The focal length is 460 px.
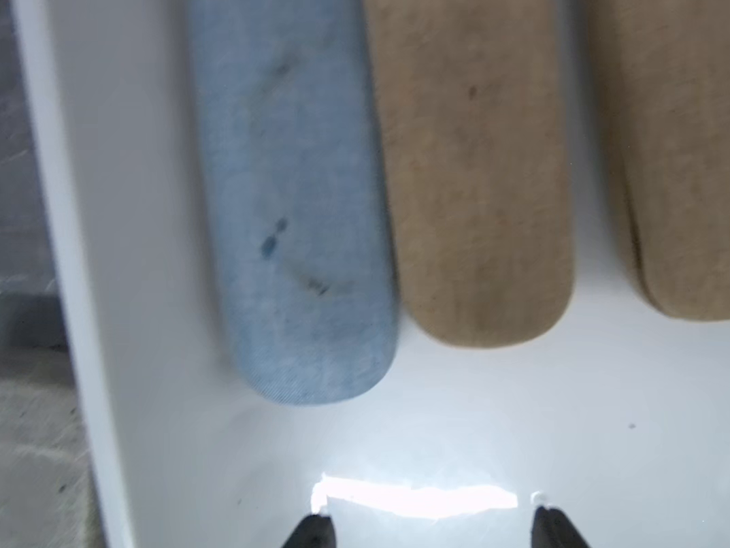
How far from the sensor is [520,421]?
0.18 meters

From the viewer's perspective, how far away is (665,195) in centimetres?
13.0

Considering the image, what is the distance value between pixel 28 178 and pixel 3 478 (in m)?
0.11

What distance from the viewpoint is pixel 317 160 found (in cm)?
15.2

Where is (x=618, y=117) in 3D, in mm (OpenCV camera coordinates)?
(79, -45, 132)

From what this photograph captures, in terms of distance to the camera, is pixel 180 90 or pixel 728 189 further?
pixel 180 90

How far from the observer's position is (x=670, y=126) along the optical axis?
128 mm

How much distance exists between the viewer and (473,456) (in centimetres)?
18.2

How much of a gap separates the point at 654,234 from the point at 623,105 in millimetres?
39

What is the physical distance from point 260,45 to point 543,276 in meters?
0.11

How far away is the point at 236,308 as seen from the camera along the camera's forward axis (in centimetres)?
15.9

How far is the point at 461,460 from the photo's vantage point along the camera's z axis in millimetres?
183

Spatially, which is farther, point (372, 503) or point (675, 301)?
point (372, 503)

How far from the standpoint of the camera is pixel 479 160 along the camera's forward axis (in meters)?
0.14

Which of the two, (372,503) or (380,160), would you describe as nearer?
(380,160)

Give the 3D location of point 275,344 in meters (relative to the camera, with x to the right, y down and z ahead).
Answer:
(-0.028, 0.022, 0.159)

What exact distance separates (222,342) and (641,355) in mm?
157

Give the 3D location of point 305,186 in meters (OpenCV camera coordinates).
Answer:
(-0.018, -0.026, 0.153)

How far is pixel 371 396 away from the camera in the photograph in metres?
0.19

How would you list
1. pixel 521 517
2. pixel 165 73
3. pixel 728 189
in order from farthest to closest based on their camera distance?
pixel 521 517 → pixel 165 73 → pixel 728 189

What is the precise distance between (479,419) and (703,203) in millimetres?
109

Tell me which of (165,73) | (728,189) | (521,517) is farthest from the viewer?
(521,517)
